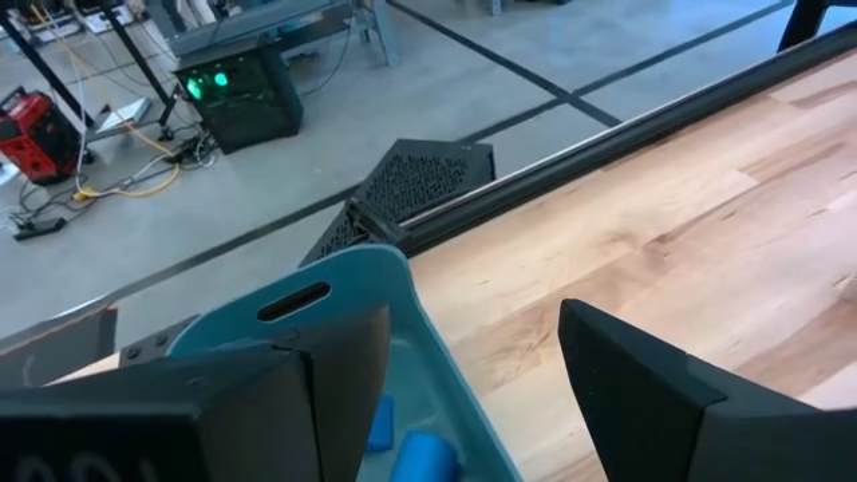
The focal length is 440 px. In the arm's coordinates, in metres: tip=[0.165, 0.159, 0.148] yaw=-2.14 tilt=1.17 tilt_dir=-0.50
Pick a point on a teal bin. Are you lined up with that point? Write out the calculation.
Teal bin: pixel (402, 287)
Spot straight below the gripper: below the image
Gap right in the image ≈ -0.047 m
Gap up in the image ≈ 0.115 m
Image right, in the arm's axes = (cos(yaw), sin(yaw)) = (cos(-2.14), sin(-2.14)) = (-0.539, -0.842)
Image up, in the arm's axes = (-sin(yaw), cos(yaw)) = (0.842, -0.539)
Move = gap right × image right + gap up × image up = -0.047 × (-0.539, -0.842) + 0.115 × (0.842, -0.539) = (0.122, -0.022) m
Target = tip + move = (0.165, 0.159) + (0.122, -0.022) = (0.287, 0.137) m
Distance to move = √(0.122² + (-0.022)²) = 0.124 m
Lined up (within 0.02 m)? 0.124 ≥ 0.02, so no
